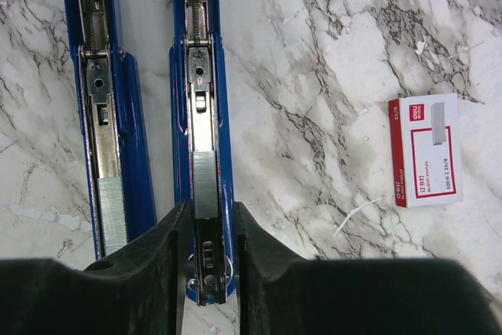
Operator: To center the gripper on the small white box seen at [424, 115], go left or right?
Robot: right
Operator: Quick check: fingertips to the small white box, along the approach axis, how far in centimetres? Number only.
Robot: 6.2
